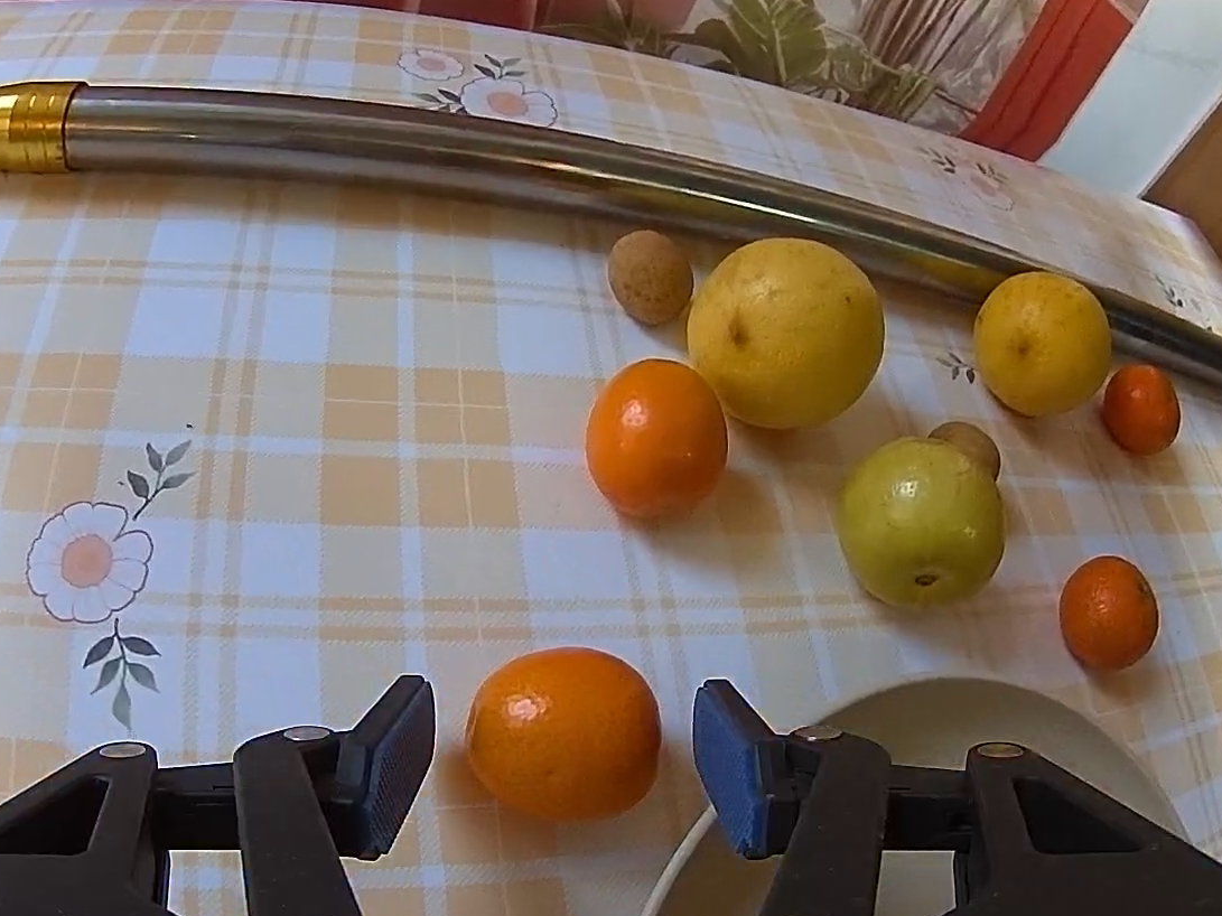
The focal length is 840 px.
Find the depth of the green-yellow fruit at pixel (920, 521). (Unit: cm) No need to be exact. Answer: 20
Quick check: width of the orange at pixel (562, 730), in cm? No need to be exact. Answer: 4
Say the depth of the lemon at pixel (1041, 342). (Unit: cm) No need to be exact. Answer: 26
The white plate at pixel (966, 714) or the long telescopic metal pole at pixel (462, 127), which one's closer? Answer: white plate
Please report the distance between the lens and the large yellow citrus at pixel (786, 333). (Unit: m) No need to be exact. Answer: 0.21
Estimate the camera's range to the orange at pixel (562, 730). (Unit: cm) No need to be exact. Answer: 15
